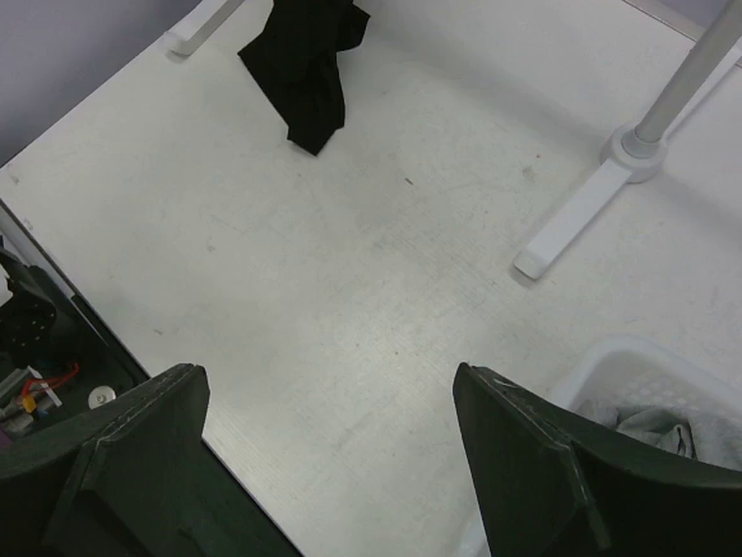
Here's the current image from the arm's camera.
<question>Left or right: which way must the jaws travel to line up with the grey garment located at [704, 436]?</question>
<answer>I'm going with right.</answer>
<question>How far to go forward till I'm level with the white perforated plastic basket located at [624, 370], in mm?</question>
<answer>The white perforated plastic basket located at [624, 370] is 132 millimetres ahead.</answer>
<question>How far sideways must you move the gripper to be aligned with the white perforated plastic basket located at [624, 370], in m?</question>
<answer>0.233 metres to the right.</answer>
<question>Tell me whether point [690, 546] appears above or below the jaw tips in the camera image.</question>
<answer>In the camera image, point [690, 546] is below the jaw tips.</answer>
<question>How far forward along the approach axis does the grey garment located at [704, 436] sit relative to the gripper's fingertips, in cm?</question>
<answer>7.5 centimetres along the approach axis.</answer>
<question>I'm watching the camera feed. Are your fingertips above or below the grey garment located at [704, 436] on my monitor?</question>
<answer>The fingertips appear above the grey garment located at [704, 436] in the image.</answer>
